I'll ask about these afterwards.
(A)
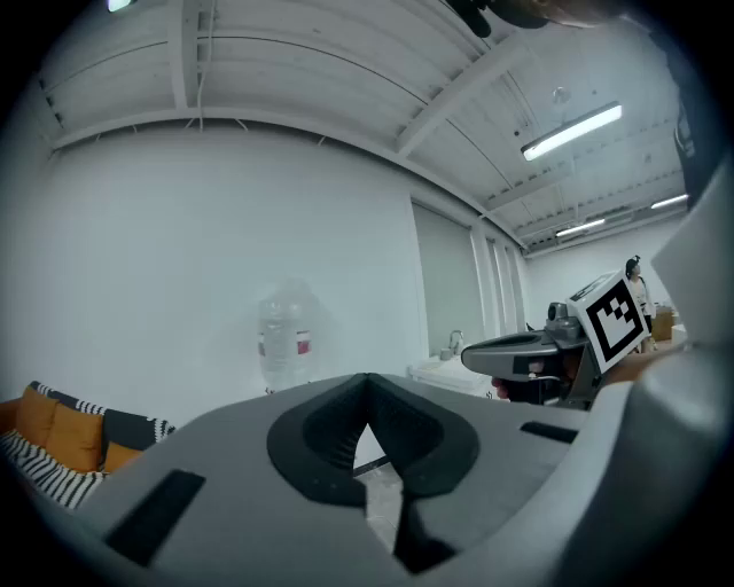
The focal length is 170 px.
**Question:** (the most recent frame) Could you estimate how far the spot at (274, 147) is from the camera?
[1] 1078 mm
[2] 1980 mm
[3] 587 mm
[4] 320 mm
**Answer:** [1]

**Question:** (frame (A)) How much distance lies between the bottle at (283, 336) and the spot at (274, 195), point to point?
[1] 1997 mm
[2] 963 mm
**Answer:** [2]

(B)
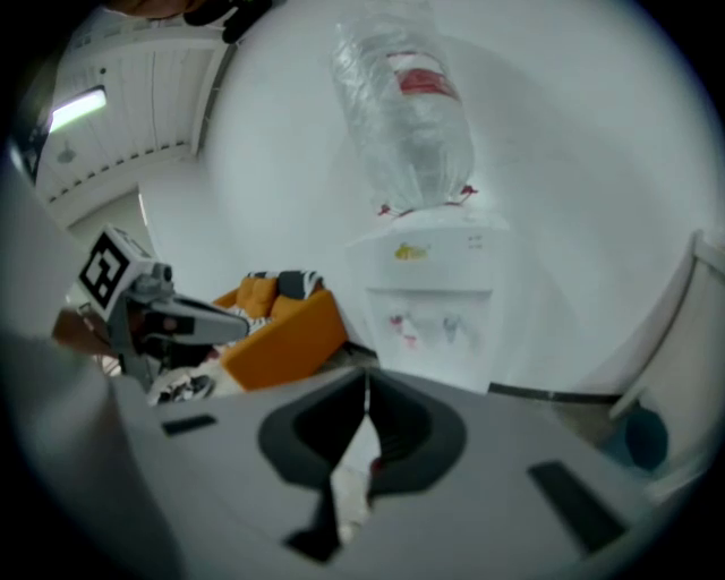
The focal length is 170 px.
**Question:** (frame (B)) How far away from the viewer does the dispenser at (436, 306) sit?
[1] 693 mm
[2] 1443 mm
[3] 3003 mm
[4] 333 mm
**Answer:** [4]

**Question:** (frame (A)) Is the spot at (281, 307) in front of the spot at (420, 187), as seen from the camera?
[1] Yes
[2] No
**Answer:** [1]

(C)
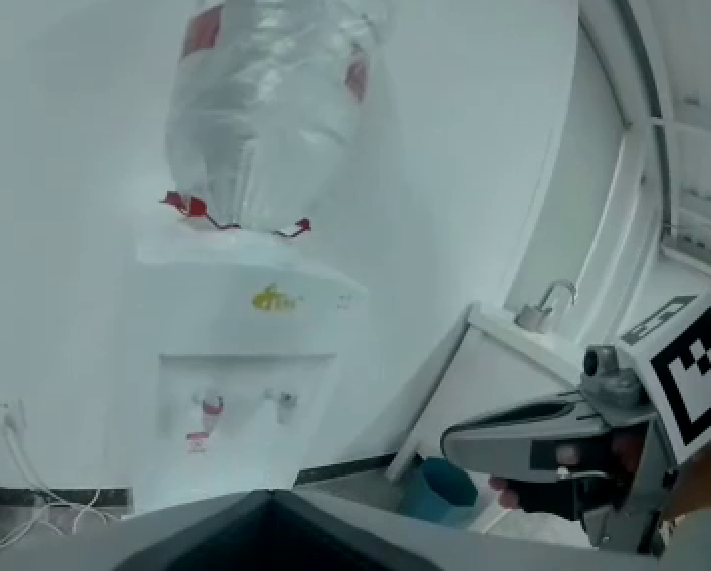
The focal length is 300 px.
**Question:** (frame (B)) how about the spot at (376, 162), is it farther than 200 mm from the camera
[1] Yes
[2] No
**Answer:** [1]

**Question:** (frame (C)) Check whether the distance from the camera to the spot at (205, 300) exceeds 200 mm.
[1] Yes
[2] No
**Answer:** [1]

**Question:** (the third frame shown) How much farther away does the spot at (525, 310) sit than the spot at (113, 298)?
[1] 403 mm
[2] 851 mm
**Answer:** [2]

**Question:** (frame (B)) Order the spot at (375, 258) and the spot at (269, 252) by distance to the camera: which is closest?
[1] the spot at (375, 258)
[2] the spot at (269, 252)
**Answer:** [1]

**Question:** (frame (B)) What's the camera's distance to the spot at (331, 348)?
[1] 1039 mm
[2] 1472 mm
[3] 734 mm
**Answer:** [1]

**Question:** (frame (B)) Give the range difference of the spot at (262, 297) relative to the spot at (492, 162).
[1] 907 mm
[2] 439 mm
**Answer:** [1]

